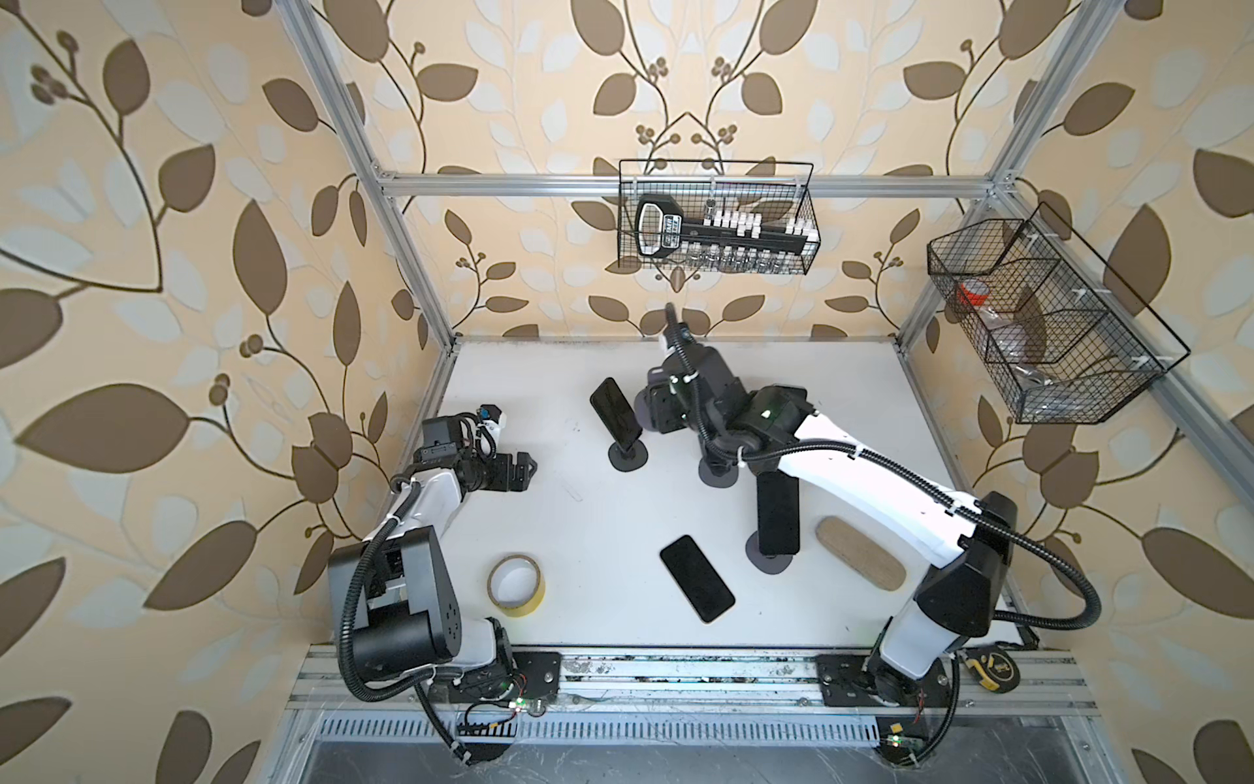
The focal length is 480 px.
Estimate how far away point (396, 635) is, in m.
0.437
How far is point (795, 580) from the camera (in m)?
0.862
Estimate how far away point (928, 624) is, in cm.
53.0
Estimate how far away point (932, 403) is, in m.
1.147
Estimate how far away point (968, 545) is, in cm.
42.6
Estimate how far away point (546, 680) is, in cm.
74.9
